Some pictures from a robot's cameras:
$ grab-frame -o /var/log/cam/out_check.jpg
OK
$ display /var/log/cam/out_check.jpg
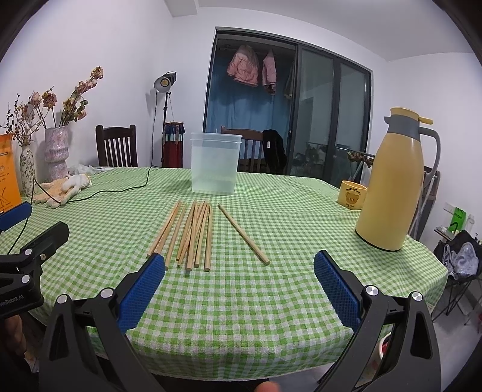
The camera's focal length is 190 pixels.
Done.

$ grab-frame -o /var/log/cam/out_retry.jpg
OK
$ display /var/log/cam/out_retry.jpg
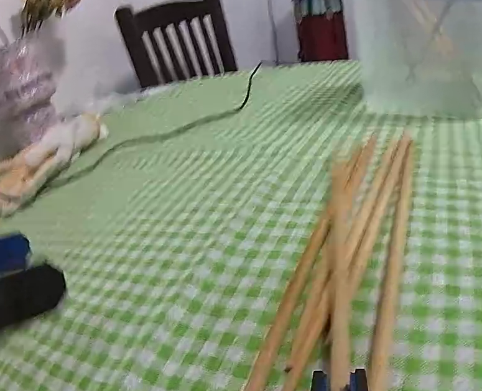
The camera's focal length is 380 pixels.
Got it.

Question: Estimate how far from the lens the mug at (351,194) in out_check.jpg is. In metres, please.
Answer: Around 0.51 m.

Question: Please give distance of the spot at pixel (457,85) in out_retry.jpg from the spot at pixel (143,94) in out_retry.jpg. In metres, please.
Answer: About 0.62 m.

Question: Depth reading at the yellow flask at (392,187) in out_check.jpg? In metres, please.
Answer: Looks like 0.27 m.

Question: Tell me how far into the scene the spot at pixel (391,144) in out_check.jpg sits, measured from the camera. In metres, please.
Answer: Estimated at 0.27 m.

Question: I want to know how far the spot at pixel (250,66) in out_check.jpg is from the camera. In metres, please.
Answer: I'd estimate 2.29 m.

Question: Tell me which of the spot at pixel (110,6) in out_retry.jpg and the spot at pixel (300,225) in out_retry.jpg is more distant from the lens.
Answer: That would be the spot at pixel (110,6) in out_retry.jpg.

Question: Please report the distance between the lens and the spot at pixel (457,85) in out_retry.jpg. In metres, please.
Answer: The camera is 0.32 m from the spot at pixel (457,85) in out_retry.jpg.

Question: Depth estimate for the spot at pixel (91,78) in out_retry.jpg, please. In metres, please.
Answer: Somewhere near 0.97 m.

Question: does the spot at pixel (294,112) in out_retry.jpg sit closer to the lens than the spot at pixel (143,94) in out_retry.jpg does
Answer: yep

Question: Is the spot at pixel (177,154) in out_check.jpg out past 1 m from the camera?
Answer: yep

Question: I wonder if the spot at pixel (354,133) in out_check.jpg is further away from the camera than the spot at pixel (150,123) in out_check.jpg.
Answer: yep

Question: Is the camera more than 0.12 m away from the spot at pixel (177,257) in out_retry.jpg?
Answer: yep

